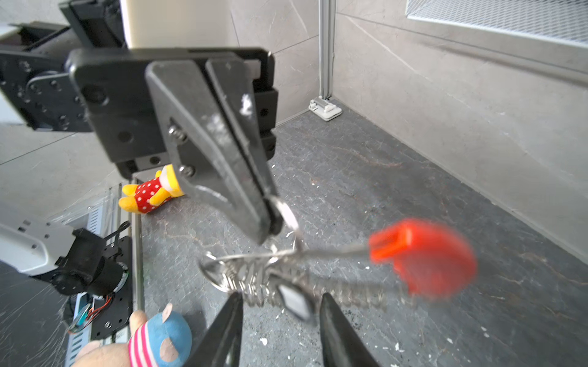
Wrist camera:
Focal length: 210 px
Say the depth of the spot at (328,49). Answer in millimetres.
Approximately 685 millimetres.
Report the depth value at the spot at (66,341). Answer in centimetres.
It's about 39.0 centimetres away.
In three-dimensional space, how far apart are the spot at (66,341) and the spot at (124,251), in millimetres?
roughly 166 millimetres
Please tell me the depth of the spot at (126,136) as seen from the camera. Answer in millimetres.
Its depth is about 102 millimetres.
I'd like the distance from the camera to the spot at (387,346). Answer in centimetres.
I'd estimate 31.1 centimetres.
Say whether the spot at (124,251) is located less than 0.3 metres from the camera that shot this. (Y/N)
N
